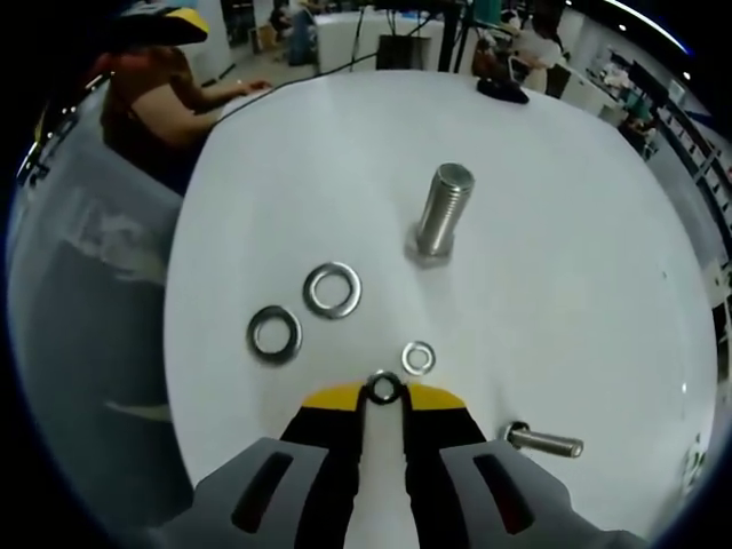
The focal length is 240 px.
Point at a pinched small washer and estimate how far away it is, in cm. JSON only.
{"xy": [386, 388], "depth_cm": 12.4}
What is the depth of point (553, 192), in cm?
19.2
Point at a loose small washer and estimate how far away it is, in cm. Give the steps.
Pixel: (420, 358)
Endpoints: (400, 359), (435, 359)
Apparent span = 435 − 400 = 35 px
Actual span ≈ 2.0 cm
Depth = focal length × actual span / apparent span = 240 × 2.0 / 35 = 13.7 cm
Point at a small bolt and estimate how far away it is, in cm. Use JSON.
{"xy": [546, 439], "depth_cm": 7.7}
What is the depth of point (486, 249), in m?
0.16
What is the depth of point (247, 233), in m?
0.16
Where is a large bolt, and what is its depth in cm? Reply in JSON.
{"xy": [440, 211], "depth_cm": 11.1}
